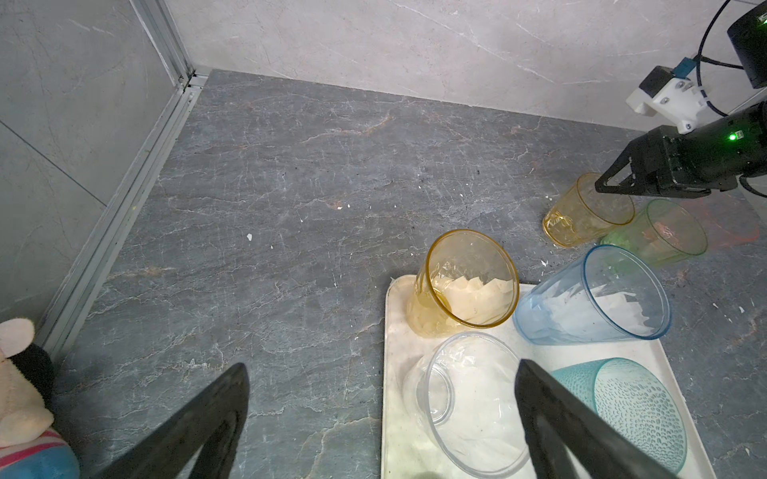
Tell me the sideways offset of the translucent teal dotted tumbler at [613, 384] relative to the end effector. Right: 19.8cm.
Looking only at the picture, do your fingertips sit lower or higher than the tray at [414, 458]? Higher.
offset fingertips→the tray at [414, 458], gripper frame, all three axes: Right: 3.3cm; down: 23.9cm; forward: 8.7cm.
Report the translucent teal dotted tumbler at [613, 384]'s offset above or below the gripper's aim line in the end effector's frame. Down: 12.8cm.
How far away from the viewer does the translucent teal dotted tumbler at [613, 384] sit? About 23.0cm.
